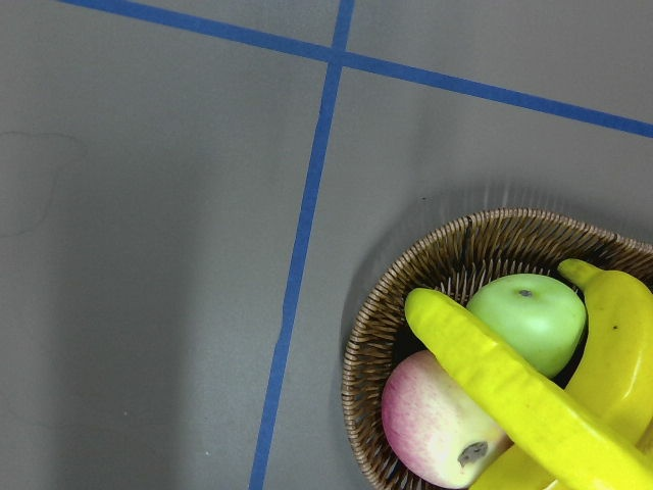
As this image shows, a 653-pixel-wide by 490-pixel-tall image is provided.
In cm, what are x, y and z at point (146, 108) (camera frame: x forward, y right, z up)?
(31.3, -12.0, 9.0)

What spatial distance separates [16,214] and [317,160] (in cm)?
20.3

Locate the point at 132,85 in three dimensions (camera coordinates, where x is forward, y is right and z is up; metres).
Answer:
(0.311, -0.129, 0.104)

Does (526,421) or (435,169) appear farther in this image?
(435,169)

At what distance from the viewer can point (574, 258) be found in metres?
0.330

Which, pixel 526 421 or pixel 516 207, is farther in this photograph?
pixel 516 207

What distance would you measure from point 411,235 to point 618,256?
14.2 centimetres

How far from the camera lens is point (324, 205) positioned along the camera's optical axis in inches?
13.06

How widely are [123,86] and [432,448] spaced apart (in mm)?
300

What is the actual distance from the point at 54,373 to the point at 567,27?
0.437 metres

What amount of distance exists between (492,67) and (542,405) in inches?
9.10

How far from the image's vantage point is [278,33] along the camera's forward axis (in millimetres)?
318

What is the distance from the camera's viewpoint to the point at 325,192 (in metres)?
0.331

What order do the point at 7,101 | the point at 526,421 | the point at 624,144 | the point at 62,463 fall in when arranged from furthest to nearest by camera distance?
the point at 624,144 → the point at 62,463 → the point at 7,101 → the point at 526,421

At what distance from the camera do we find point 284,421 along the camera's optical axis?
342 millimetres

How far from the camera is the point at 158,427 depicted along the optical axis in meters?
0.332

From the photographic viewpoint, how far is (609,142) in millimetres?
352

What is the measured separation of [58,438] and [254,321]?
6.18 inches

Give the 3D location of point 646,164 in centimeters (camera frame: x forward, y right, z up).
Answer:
(35.7, 24.3, 6.0)

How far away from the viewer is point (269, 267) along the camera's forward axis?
13.04 inches

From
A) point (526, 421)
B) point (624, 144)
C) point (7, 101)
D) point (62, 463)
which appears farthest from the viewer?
point (624, 144)

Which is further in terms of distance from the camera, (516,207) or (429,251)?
(516,207)

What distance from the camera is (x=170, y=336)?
0.328 m
